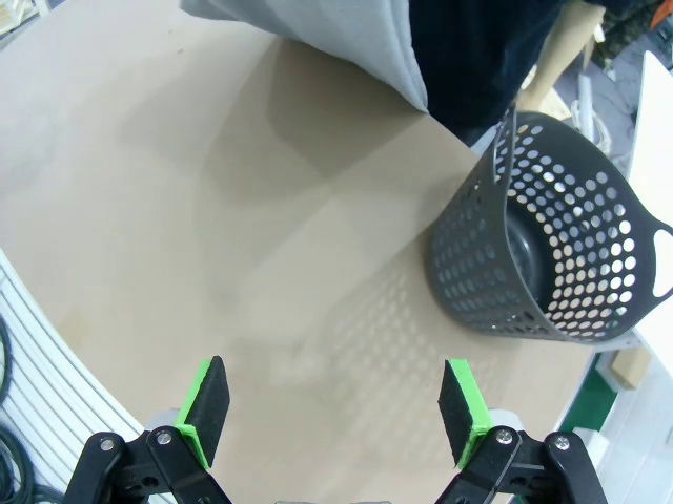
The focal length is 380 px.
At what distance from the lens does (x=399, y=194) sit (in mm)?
507

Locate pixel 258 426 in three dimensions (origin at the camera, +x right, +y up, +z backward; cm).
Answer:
(-8.9, -18.8, -40.1)

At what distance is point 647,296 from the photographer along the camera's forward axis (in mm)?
316

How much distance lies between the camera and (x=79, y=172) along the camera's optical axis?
42.8 centimetres

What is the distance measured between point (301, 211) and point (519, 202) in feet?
1.017

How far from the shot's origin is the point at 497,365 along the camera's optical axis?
475 millimetres

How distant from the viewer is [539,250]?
518 millimetres

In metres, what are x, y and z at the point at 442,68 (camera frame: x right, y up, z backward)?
(0.154, 0.283, -0.491)

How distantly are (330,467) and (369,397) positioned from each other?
9.8 centimetres

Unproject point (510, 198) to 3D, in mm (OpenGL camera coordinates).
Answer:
(251, 91, -505)

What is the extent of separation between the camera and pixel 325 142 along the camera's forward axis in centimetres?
50.6

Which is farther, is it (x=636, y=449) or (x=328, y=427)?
(x=636, y=449)

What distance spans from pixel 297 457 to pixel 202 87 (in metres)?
0.514

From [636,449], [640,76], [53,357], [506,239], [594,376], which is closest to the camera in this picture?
[506,239]

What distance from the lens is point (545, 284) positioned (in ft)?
1.660

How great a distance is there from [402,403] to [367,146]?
34.7cm

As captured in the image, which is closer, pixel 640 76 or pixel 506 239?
pixel 506 239

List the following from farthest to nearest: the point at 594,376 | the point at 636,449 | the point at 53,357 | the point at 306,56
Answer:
the point at 594,376
the point at 636,449
the point at 306,56
the point at 53,357

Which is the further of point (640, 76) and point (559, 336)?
point (640, 76)

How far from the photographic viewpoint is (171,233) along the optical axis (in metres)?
0.435

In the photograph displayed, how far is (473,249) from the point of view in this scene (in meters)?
0.347

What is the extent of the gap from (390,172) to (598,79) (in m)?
2.863

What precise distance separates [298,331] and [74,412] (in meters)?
0.302
